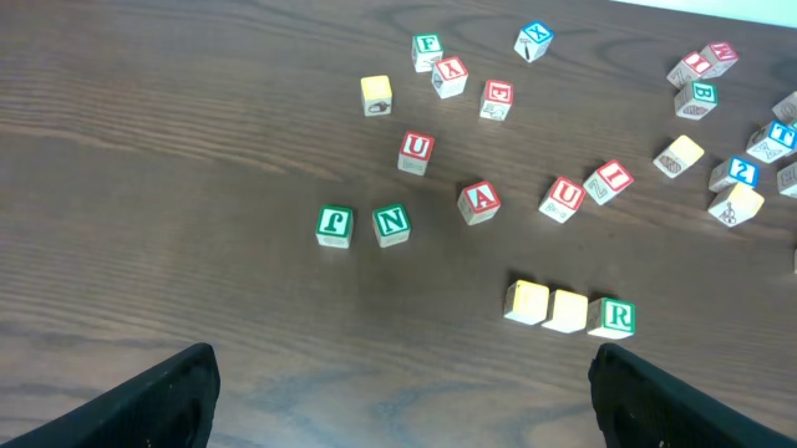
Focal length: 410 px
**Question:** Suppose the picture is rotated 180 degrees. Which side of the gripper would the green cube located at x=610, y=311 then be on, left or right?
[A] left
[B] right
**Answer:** A

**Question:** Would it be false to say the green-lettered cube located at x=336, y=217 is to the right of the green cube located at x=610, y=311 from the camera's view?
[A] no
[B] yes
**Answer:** B

